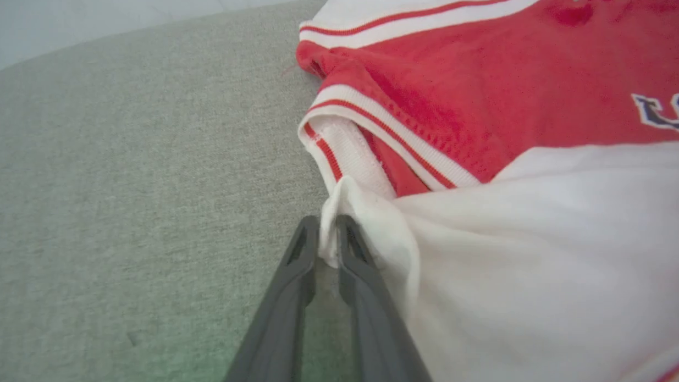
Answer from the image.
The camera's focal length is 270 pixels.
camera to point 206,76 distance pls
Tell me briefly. Point 206,76 lies at roughly 16.6 centimeters from the camera.
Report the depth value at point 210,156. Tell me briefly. The range from the camera to point 210,156 is 13.4 centimeters.
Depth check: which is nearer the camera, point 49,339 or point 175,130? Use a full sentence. Looking at point 49,339 and point 175,130, the camera sits closer to point 49,339.
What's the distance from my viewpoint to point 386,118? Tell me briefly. The camera depth at point 386,118 is 11.2 centimeters.
